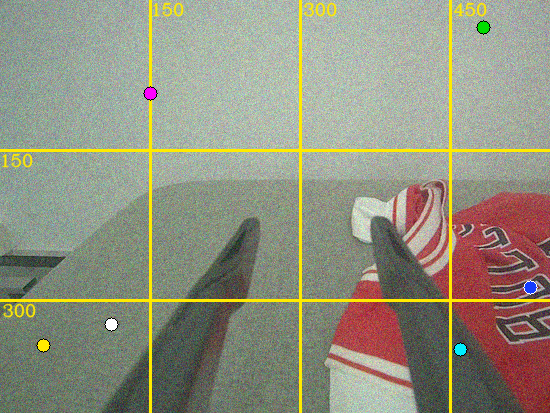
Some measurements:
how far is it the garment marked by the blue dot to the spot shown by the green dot 0.511 m
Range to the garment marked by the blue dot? 0.206 m
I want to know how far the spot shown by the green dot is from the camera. 0.459 m
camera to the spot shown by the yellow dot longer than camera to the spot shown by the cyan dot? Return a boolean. true
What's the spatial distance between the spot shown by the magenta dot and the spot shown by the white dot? 0.495 m
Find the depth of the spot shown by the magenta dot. 0.602 m
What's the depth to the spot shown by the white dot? 0.257 m
